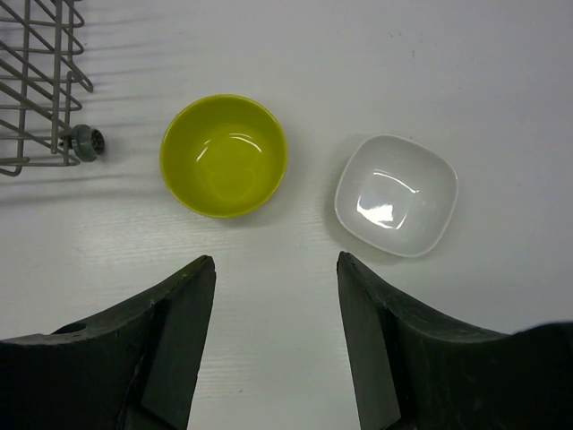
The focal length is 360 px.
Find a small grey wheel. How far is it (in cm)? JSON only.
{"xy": [86, 139], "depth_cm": 32.5}
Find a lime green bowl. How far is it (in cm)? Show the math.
Pixel: (224, 148)
Opposite edges: (160, 156), (287, 156)
Span in pixels = 287 − 160 = 127 px
Physical span ≈ 11.3 cm
Distance = focal length × physical span / span in pixels = 360 × 11.3 / 127 = 32.0 cm
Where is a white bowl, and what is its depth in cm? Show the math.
Pixel: (397, 193)
Opposite edges: (344, 169), (448, 221)
Span in pixels = √((448 − 344)² + (221 − 169)²) = 116 px
Physical span ≈ 10.6 cm
Distance = focal length × physical span / span in pixels = 360 × 10.6 / 116 = 32.9 cm
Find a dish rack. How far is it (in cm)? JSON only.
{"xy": [40, 75], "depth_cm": 35.4}
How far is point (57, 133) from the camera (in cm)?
31.1
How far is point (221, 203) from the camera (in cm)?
34.7
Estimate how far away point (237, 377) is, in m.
0.336
